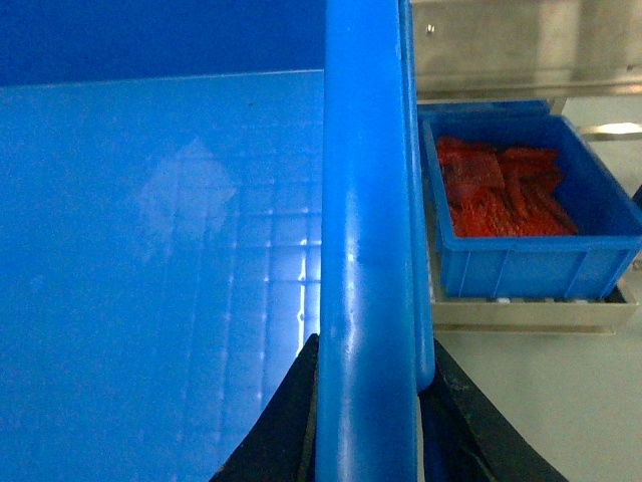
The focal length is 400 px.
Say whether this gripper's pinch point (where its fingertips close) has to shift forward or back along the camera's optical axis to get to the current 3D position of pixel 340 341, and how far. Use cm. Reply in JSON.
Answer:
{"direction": "back", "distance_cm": 3.1}

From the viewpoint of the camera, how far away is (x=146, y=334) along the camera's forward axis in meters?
0.232

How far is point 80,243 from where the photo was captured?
255 millimetres

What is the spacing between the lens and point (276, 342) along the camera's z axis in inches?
8.63

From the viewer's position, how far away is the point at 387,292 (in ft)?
0.234

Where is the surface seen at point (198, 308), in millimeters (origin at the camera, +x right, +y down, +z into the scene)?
(-76, 35, 233)

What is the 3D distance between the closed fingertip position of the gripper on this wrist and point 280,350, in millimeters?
125

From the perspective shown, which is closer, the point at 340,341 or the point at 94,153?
the point at 340,341

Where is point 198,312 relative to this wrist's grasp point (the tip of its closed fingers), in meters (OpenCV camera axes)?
(-0.084, 0.014, 0.131)

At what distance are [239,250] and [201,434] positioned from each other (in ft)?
0.336

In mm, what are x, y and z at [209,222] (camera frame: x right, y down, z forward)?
(-75, -17, 251)

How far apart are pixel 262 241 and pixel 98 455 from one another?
5.63 inches

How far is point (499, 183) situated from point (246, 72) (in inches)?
31.14

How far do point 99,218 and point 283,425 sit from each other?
245mm

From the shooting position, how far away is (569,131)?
35.31 inches

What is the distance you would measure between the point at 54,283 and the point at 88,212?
0.049 metres

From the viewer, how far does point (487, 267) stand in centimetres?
76.8

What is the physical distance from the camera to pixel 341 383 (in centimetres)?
6.7

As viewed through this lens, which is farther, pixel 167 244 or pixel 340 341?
pixel 167 244

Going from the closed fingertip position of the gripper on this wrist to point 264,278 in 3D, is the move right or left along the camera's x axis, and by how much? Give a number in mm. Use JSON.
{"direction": "left", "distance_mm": 46}

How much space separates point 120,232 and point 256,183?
9.2 centimetres

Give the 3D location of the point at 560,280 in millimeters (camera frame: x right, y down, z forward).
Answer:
(457, 62, 787)

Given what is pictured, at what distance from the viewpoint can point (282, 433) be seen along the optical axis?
0.210ft

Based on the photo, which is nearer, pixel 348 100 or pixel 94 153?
pixel 348 100

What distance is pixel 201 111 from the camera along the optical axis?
0.277 metres
